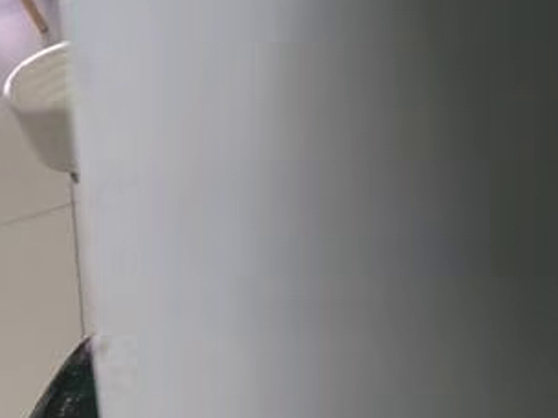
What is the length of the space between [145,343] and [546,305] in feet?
0.10

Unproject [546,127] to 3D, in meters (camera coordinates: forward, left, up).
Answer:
(0.052, -0.018, 0.006)

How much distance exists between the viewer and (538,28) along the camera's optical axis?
0.05 m

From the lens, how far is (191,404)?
6.0 centimetres

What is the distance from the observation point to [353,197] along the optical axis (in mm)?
52

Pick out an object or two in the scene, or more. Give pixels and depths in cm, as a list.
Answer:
- leg (456,250): 5.4 cm

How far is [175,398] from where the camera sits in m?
0.06

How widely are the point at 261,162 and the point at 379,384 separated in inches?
0.76

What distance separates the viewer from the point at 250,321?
56mm

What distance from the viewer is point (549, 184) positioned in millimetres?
53

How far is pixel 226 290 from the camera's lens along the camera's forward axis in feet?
0.18

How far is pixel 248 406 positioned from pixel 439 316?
0.054 feet

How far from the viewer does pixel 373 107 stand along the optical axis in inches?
1.98

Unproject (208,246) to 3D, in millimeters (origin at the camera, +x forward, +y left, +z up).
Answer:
(54, 5, -3)
